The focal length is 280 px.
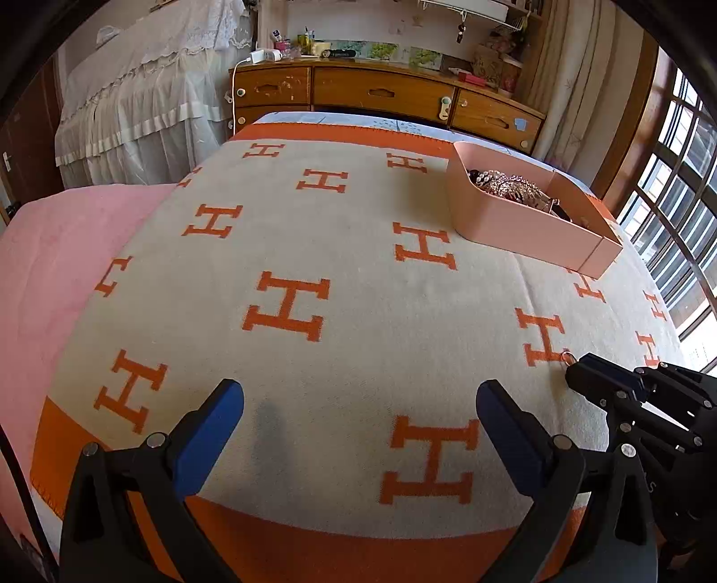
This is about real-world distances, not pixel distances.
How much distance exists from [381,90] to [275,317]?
3.061 ft

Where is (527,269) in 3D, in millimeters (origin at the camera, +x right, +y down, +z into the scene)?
(142, -29, 197)

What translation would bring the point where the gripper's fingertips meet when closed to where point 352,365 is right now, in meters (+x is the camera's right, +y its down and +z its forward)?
(-0.002, -0.003, 0.009)

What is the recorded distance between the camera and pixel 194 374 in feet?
0.418

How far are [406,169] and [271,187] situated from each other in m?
0.145

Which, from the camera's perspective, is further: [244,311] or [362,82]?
[362,82]

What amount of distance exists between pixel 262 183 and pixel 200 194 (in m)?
0.066

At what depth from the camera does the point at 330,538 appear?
0.088 m

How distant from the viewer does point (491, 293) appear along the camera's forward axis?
0.580 feet

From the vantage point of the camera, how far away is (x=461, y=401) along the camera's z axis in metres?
0.131

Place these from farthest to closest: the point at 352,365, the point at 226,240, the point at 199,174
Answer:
the point at 199,174
the point at 226,240
the point at 352,365

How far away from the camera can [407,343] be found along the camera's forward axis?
15.0 cm

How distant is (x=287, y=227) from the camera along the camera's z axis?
0.656 feet

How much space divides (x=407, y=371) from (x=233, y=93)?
1.145m

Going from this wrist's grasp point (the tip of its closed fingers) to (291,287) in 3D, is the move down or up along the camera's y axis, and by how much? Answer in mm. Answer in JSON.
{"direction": "up", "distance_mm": 45}

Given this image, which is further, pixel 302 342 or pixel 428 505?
pixel 302 342

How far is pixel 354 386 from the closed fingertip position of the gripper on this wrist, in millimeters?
7

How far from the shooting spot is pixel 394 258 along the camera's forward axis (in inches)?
7.41

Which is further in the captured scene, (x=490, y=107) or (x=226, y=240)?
(x=490, y=107)

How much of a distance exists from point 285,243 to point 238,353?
88mm

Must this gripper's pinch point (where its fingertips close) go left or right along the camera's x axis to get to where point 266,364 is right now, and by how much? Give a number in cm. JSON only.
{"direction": "left", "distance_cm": 4.7}

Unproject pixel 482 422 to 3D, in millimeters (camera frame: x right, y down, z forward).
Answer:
(53, 50, 100)

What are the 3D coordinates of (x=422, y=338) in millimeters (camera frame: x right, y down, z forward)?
(37, 20, 152)

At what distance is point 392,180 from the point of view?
25.6 cm

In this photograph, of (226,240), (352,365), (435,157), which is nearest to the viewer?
(352,365)

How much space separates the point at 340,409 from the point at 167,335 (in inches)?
4.43

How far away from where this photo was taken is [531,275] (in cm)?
19.3
